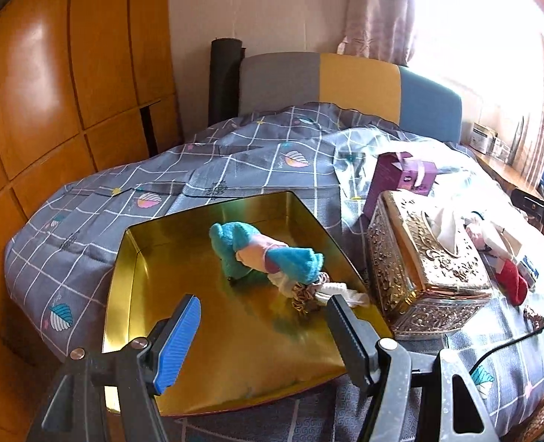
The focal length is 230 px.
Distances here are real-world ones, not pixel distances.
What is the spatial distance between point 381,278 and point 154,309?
284mm

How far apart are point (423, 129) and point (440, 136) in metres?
0.10

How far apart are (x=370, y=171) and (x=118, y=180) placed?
71.2cm

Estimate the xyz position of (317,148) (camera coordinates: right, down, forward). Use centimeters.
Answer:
(12.4, -19.7, 59.5)

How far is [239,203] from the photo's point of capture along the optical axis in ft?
1.16

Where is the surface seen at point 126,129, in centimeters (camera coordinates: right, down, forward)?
(-69.1, -45.8, 88.1)

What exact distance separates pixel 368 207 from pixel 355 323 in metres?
0.34

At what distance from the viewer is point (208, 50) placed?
3.456 ft

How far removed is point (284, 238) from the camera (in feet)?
1.17

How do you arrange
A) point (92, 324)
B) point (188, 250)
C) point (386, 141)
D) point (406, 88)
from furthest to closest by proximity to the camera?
point (406, 88), point (386, 141), point (188, 250), point (92, 324)

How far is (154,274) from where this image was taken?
30.1 centimetres

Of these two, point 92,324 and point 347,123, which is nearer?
point 92,324

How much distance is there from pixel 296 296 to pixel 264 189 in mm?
274

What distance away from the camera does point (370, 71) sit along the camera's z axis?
813mm

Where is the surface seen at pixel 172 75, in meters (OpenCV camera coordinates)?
(-0.615, -0.942, 1.146)

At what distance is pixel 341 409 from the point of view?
15.6cm

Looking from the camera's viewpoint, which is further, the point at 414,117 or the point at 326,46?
the point at 326,46

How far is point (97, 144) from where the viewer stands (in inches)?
28.38

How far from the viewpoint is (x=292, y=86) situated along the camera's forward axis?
91.8 centimetres

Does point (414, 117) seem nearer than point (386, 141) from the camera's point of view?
No

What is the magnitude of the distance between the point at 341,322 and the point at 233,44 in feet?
4.29

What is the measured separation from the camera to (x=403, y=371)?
54 millimetres

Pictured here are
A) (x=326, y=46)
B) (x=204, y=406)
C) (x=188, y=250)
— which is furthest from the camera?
(x=326, y=46)
